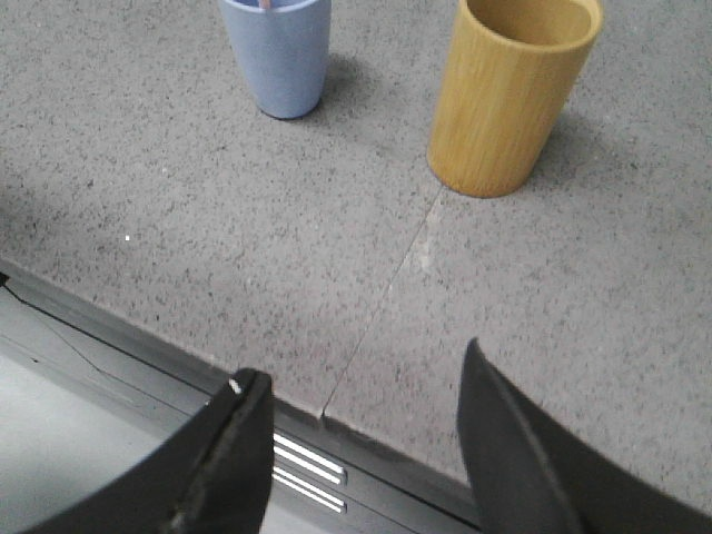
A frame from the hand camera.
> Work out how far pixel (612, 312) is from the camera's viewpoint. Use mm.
356 mm.
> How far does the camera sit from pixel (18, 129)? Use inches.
16.9 in.
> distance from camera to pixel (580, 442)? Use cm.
8.2 cm.
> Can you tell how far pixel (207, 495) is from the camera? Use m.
0.074 m.
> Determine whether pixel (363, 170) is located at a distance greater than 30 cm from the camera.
Yes.
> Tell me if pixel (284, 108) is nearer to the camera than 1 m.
Yes.
